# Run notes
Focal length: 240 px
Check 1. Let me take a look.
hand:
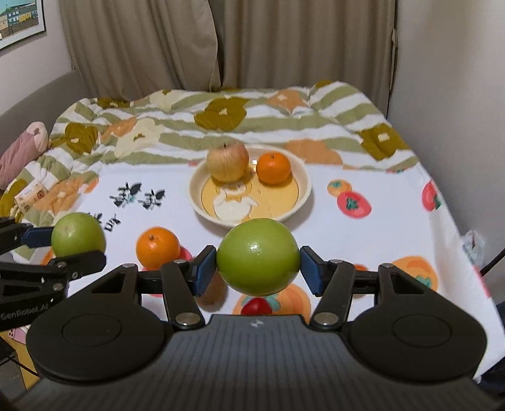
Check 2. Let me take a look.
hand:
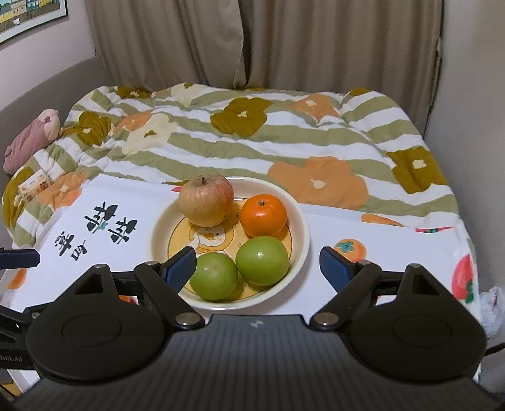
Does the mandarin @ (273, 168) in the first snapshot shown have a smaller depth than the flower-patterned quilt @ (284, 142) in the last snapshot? yep
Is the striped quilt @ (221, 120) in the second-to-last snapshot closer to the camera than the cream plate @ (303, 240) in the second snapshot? nope
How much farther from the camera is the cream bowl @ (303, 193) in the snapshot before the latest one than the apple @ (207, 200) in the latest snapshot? 8.0 cm
